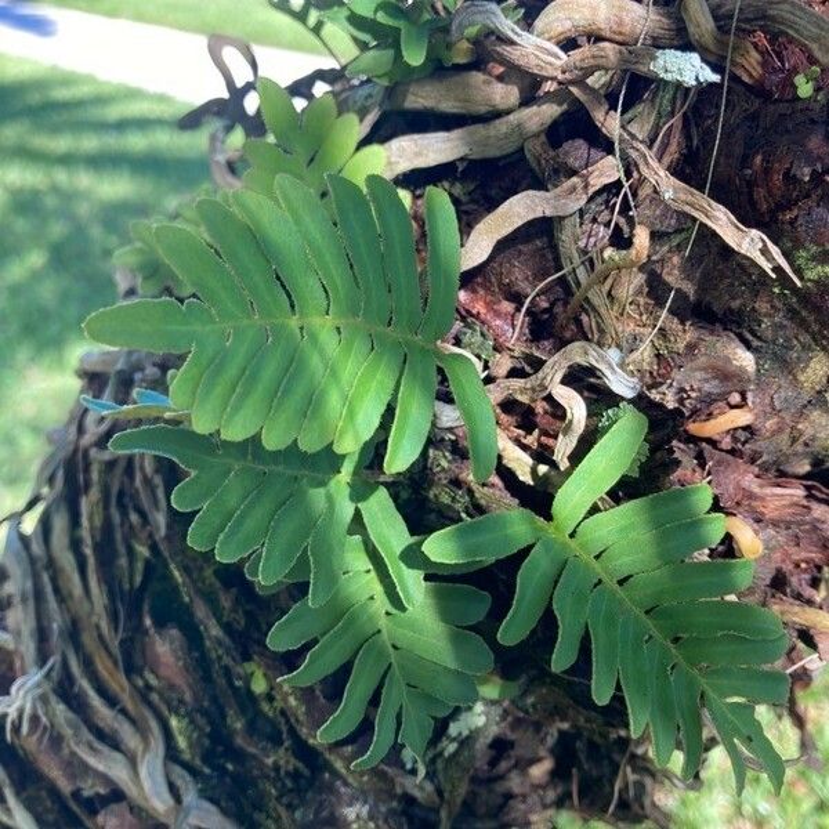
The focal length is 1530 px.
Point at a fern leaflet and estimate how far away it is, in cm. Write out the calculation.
Location: (312, 322)
Endpoints: (94, 314), (470, 361)
Apparent size = √((470 - 94)² + (361 - 314)²) = 379 px
Physical size ≈ 8.0 cm
Distance from the camera = focal length · physical size / apparent size = 1530 · 8.0 / 379 = 32.3 cm
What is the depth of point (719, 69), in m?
0.35
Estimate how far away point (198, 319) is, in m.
0.31
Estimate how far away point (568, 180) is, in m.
0.36
